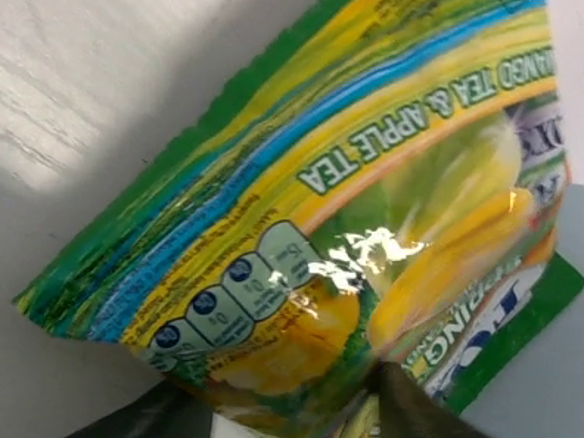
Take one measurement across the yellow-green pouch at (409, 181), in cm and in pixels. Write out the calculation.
Actual span ~ 10.1 cm
Edges: (199, 394), (551, 39)
Span in pixels = sqrt((551 - 199)**2 + (394 - 39)**2) = 500 px
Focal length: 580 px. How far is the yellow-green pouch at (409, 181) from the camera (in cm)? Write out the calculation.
Depth = focal length * actual span / span in pixels = 580 * 10.1 / 500 = 11.7 cm
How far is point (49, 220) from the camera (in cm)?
10.9
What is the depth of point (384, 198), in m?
0.11
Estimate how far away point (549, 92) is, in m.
0.12
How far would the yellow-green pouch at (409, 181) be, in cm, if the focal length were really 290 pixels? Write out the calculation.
Depth = focal length * actual span / span in pixels = 290 * 10.1 / 500 = 5.9 cm
